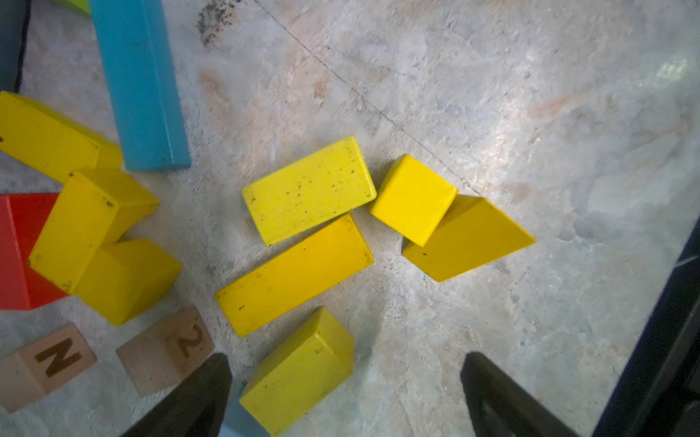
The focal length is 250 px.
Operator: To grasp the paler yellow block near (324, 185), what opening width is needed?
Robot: roughly 2.9 cm
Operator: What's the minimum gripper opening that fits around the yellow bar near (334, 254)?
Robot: Something like 2.8 cm.
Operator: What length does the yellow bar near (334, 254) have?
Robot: About 8.9 cm.
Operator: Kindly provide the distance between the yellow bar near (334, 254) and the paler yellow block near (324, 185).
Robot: I get 3.7 cm.
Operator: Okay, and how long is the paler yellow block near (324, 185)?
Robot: 5.8 cm or so.
